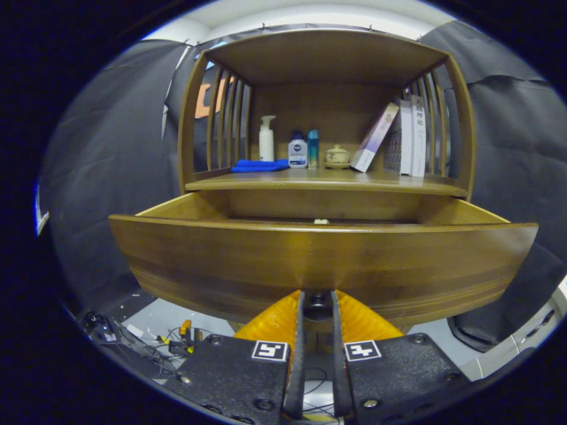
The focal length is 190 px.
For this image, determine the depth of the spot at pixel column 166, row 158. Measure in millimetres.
approximately 958 mm
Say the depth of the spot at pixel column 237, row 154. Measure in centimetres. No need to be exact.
approximately 54 cm
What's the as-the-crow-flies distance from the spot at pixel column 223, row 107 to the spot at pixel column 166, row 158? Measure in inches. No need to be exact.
approximately 31 in
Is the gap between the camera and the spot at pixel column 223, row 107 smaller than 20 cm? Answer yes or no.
no
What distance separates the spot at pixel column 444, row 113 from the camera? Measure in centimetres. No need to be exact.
approximately 24 cm
